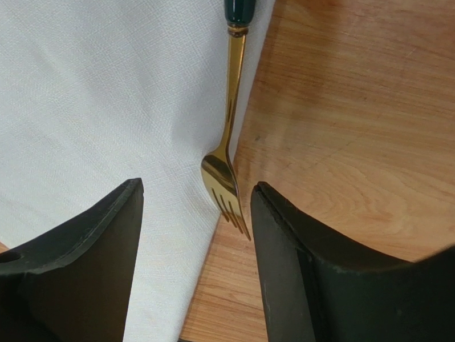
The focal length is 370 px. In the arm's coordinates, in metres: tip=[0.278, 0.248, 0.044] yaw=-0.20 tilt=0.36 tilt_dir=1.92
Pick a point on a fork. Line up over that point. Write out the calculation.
Fork: at (232, 103)
Going straight down, the gripper lands at: (207, 147)
Offset right in the picture ≈ 0.011 m
Offset up in the picture ≈ 0.026 m
Picture right, in the arm's axes = (cos(yaw), sin(yaw)) = (cos(-0.20), sin(-0.20)) = (0.980, -0.199)
Picture up, in the arm's axes = (-sin(yaw), cos(yaw)) = (0.199, 0.980)
Move = offset right × picture right + offset up × picture up = 0.011 × (0.980, -0.199) + 0.026 × (0.199, 0.980) = (0.016, 0.023) m
New position = tip + move = (0.278, 0.248) + (0.016, 0.023) = (0.294, 0.271) m
Length of the move = √(0.016² + 0.023²) = 0.028 m
Lined up to begin with (within 0.02 m)? 0.028 ≥ 0.02, so no
